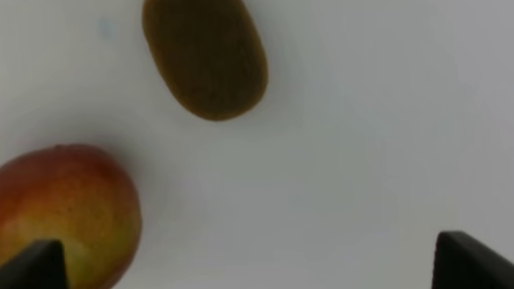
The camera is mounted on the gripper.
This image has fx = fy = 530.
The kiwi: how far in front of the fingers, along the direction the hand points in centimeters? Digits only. 15.8
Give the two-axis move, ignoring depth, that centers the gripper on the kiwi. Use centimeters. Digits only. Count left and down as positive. (1.8, -1.5)
